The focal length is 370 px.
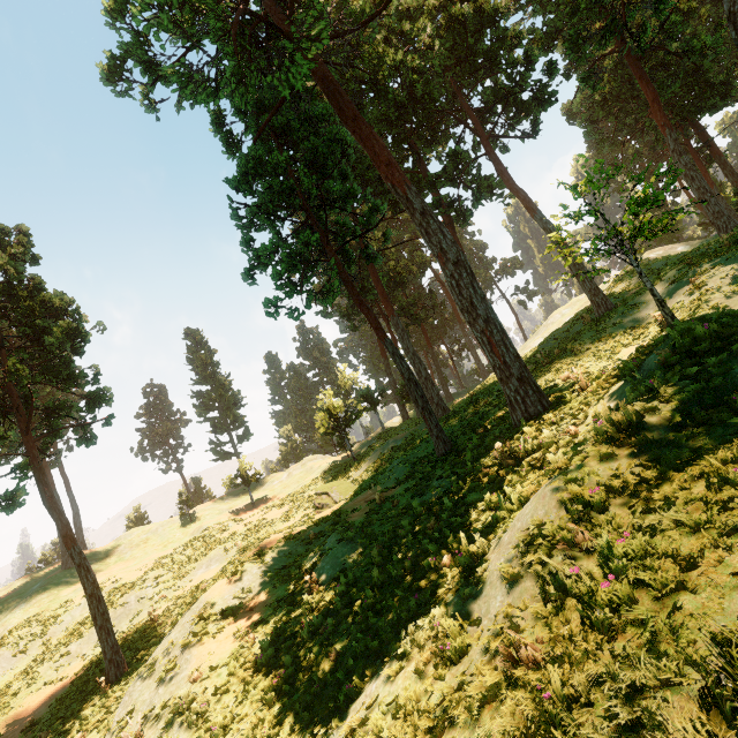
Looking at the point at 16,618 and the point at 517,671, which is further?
the point at 16,618

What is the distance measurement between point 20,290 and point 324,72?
19441 millimetres

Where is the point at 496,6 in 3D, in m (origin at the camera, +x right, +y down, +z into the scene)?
(8.22, -23.39, 23.80)

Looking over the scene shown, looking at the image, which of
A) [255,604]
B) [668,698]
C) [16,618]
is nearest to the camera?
[668,698]

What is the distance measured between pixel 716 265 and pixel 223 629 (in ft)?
79.9

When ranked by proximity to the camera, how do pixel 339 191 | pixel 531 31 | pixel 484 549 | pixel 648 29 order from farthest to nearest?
pixel 531 31 → pixel 648 29 → pixel 339 191 → pixel 484 549

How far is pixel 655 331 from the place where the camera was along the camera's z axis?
606 inches

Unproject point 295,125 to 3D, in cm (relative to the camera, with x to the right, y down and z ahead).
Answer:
(-387, -1288, 1948)

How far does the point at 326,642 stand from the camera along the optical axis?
30.1 feet

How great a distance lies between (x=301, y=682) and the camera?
332 inches

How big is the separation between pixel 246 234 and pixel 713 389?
713 inches

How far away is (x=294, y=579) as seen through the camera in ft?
45.2

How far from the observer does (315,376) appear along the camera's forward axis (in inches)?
2761

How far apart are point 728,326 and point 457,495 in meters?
7.62

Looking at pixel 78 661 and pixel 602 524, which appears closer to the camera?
pixel 602 524

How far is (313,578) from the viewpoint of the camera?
12.1 m

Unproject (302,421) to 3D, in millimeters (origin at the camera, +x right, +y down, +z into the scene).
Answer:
(-12421, 9829, 69125)

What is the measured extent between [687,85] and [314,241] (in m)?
42.5

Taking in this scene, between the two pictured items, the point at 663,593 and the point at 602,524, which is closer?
the point at 663,593

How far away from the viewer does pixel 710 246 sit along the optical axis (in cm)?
2092

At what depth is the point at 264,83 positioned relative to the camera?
46.6ft

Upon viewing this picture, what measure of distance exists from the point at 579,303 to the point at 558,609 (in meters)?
42.8

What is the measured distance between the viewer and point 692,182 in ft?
91.2
